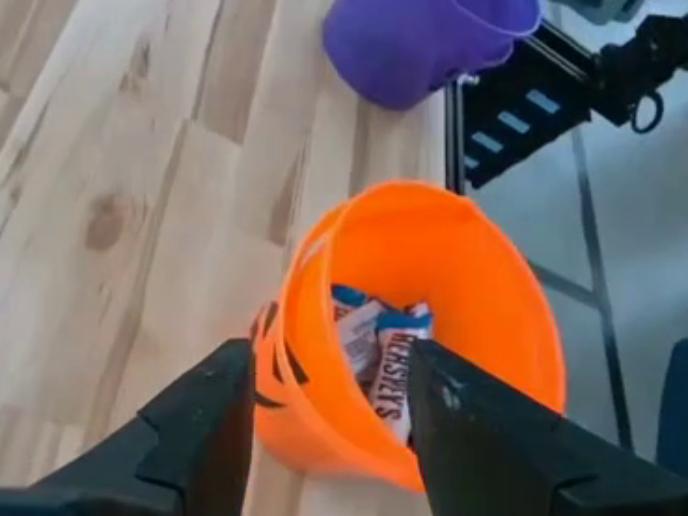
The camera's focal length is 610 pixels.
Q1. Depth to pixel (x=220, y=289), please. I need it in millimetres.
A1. 356 mm

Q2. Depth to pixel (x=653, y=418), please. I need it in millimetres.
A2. 2228 mm

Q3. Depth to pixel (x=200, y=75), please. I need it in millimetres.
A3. 416 mm

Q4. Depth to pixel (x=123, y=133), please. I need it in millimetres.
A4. 360 mm

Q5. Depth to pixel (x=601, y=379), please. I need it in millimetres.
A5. 2133 mm

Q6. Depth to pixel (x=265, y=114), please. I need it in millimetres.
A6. 437 mm

